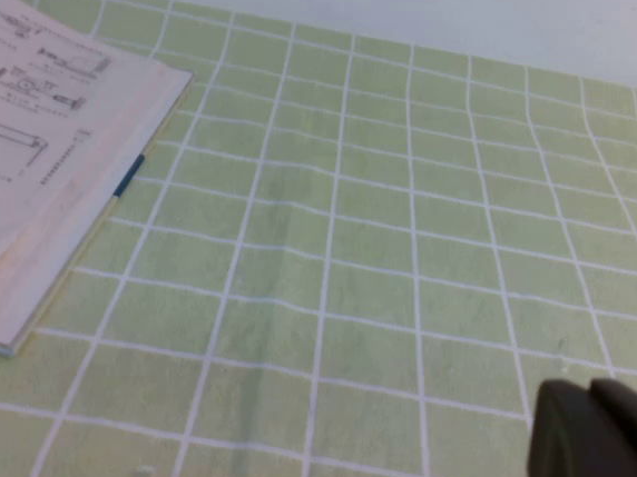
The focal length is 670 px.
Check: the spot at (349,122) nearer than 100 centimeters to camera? yes
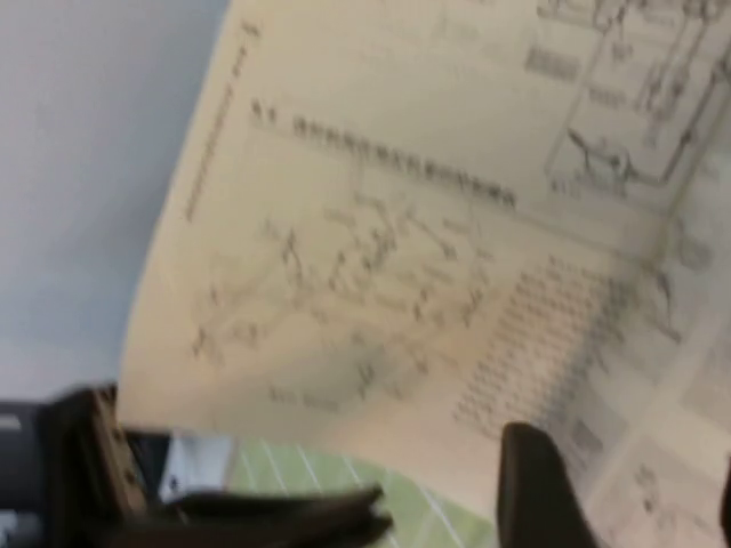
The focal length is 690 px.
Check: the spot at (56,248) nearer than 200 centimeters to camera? yes
